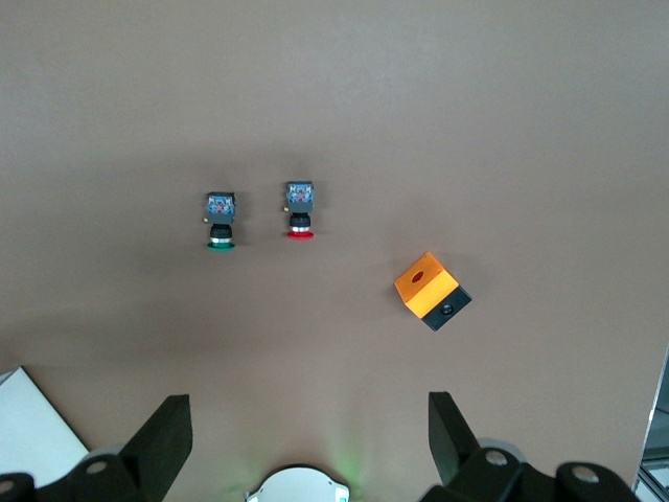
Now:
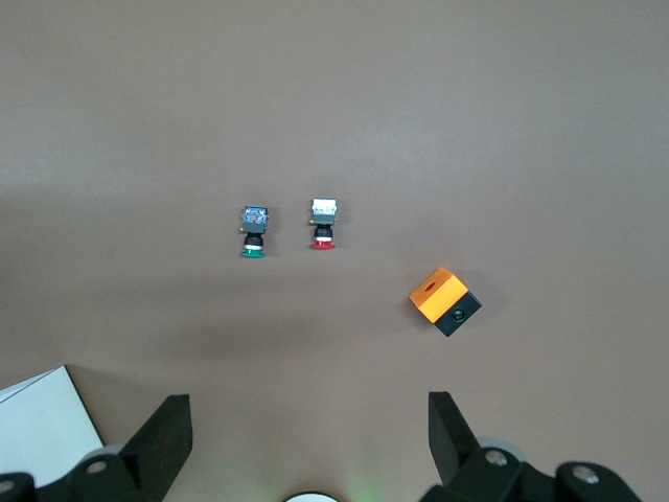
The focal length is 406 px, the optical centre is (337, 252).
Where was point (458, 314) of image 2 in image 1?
[446, 308]
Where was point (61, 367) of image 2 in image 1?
[18, 369]
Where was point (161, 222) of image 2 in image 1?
[111, 211]
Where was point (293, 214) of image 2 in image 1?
[265, 199]
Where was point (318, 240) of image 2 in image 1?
[294, 230]
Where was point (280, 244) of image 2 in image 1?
[252, 232]
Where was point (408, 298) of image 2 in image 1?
[393, 285]
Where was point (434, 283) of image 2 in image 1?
[421, 274]
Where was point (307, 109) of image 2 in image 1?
[276, 73]
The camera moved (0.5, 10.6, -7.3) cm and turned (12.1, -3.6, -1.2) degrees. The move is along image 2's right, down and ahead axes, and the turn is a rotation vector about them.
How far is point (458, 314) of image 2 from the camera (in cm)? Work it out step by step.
In image 1: (446, 308)
Lens distortion: small
Corrected for the turn = (446, 308) rotated by (-12.1, 3.6, 1.2) degrees = (479, 404)
Disparity in y = 404 - 314 = 90 px
Pixels from centre = 404 - 252 = 152 px
Depth = (focal length * move down - pixels from centre * move ahead) / disparity = (406 * 10.6 - 152 * (-7.3)) / 90 = (4303.6 - (-1109.6)) / 90 = 5413.2 / 90 = 60.1 cm
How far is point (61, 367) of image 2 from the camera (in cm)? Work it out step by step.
In image 1: (18, 369)
Lens distortion: small
Corrected for the turn = (18, 369) rotated by (-12.1, 3.6, 1.2) degrees = (30, 454)
Disparity in y = 454 - 367 = 87 px
Pixels from centre = 454 - 252 = 202 px
Depth = (focal length * move down - pixels from centre * move ahead) / disparity = (406 * 10.6 - 202 * (-7.3)) / 87 = (4303.6 - (-1474.6)) / 87 = 5778.2 / 87 = 66.4 cm
